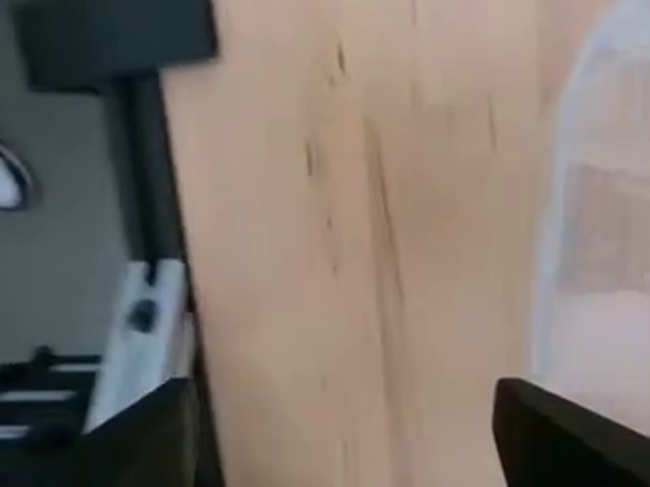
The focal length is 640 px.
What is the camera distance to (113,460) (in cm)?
7.1

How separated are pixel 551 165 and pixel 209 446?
0.141m

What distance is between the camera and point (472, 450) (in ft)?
0.650

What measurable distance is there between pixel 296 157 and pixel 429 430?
0.094 meters

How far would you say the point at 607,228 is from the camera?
0.177 m

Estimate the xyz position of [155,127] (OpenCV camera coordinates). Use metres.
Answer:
(-0.051, -0.034, 0.193)

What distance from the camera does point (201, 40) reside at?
181 millimetres

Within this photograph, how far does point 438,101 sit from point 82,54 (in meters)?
0.101

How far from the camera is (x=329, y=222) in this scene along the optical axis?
0.192 meters

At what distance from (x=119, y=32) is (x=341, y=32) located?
62 millimetres

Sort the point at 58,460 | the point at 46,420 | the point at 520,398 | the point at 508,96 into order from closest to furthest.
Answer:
the point at 58,460
the point at 520,398
the point at 508,96
the point at 46,420

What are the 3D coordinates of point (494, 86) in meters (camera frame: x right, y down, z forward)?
(0.044, -0.041, 0.175)

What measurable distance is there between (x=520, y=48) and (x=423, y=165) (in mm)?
38

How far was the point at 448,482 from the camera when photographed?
0.202 m

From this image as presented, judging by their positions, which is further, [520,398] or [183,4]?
[183,4]

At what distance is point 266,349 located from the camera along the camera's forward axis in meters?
0.204

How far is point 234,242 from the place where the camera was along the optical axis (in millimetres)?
198

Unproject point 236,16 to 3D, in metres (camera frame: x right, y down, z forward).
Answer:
(-0.025, -0.063, 0.184)

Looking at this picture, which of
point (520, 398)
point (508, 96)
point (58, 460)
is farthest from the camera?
point (508, 96)

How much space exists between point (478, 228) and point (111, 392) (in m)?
0.116

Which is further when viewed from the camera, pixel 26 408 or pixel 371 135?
pixel 26 408

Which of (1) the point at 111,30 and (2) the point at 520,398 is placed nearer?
(2) the point at 520,398

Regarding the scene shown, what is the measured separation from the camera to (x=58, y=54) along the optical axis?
0.610 feet
